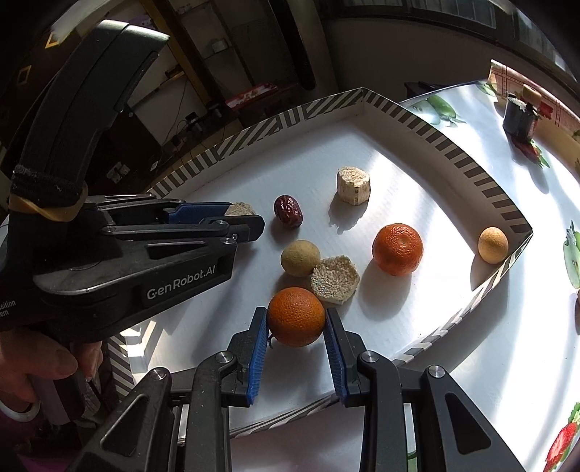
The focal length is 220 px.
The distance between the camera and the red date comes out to 162 millimeters.
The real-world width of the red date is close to 18 millimeters.
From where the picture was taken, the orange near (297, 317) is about 106 millimeters away.
